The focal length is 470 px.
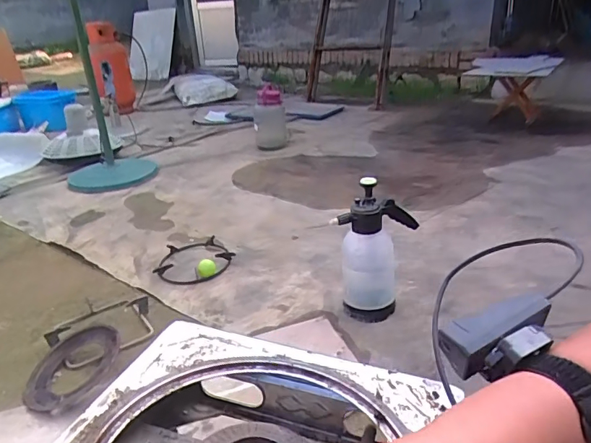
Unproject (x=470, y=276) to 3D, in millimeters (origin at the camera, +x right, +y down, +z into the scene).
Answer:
(442, 139, 1191)

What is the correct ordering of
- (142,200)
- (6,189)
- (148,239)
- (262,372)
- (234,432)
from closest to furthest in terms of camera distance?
(234,432)
(262,372)
(148,239)
(142,200)
(6,189)

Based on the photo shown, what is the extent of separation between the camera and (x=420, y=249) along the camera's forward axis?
1375 millimetres

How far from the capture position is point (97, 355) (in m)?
1.051

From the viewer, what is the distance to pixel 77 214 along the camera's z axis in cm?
183.6

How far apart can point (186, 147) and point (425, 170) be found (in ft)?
4.542

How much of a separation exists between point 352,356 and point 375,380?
61.8 centimetres

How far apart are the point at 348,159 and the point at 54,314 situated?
1363 millimetres

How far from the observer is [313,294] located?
1234mm

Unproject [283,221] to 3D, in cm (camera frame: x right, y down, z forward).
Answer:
(-4.3, 0.1, 168.5)

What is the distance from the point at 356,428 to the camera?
45.4 cm

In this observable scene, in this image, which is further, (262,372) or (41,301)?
(41,301)

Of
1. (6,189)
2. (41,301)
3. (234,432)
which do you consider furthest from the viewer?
(6,189)

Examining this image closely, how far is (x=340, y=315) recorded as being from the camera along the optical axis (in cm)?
113.1

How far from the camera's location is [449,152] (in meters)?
2.024

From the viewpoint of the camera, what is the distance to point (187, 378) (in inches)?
16.18

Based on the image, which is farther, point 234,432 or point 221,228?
point 221,228

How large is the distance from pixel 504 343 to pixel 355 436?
8.82 inches

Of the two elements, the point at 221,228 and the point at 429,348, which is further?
the point at 221,228

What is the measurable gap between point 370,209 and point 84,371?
28.48 inches

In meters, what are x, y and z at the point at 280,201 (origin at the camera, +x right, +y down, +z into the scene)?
(-0.057, -0.076, 1.809)

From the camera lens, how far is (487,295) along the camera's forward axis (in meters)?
1.154

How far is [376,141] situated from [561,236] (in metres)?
1.036
